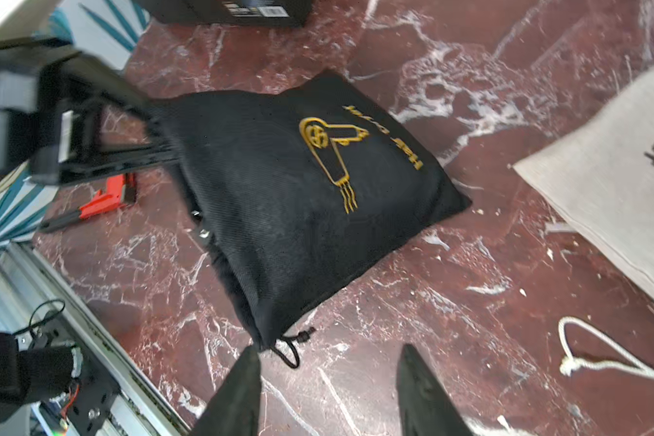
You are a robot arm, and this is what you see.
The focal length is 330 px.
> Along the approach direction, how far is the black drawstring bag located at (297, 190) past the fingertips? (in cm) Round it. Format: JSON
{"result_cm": 13}
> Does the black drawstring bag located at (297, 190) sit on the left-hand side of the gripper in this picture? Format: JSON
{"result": true}
